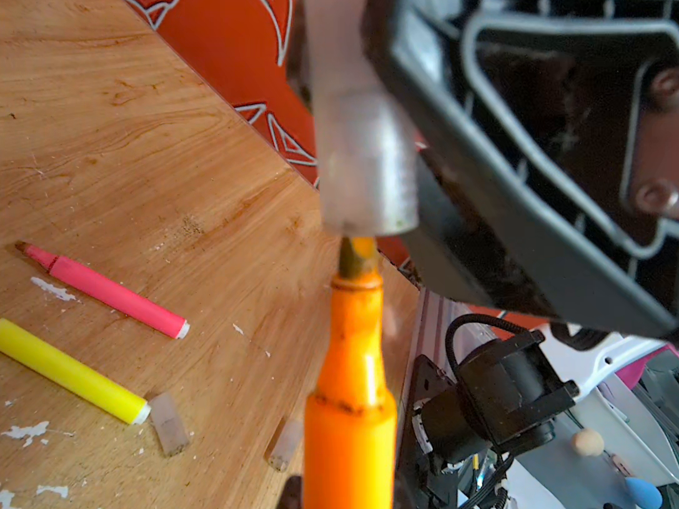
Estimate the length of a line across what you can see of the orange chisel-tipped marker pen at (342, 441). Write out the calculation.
Real size ≈ 1.4 cm
Opposite edges: (304, 441), (395, 443)
Size in the image = √((395 - 304)² + (443 - 441)²) = 91 px
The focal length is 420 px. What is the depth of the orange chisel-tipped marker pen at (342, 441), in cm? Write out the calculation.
Depth = focal length × real size / size in the image = 420 × 1.4 / 91 = 6.5 cm
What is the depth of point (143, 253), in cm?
34.9
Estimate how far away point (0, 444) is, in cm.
21.9
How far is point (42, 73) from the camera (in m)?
0.395
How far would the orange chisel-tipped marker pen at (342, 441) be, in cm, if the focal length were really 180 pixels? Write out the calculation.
Depth = focal length × real size / size in the image = 180 × 1.4 / 91 = 2.8 cm
